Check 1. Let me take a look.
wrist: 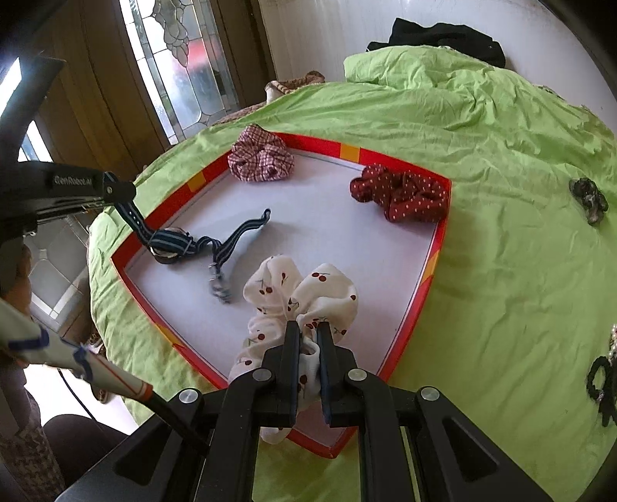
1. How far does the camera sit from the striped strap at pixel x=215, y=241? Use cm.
I'd say 19.2 cm.
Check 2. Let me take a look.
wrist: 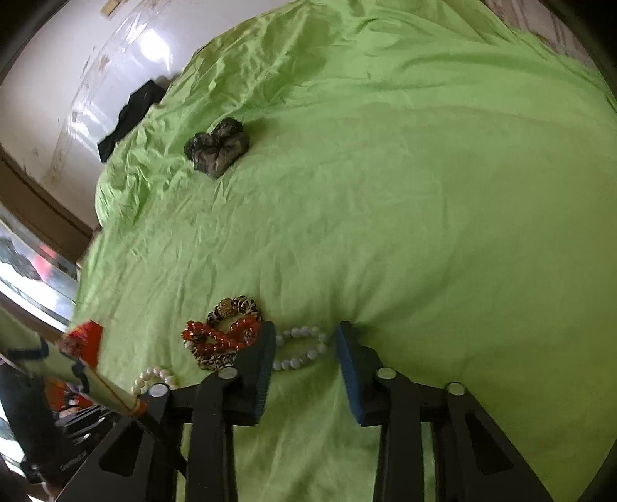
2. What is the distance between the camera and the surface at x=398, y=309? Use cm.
The camera is 10.1 cm from the surface at x=398, y=309.
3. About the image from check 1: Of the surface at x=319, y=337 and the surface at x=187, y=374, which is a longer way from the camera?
The surface at x=187, y=374 is further.
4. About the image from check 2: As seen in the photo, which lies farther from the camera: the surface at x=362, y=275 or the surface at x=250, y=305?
The farther one is the surface at x=250, y=305.
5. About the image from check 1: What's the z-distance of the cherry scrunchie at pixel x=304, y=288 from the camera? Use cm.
That's 12.6 cm.
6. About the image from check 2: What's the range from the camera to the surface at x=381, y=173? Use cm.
Depth: 14.7 cm.
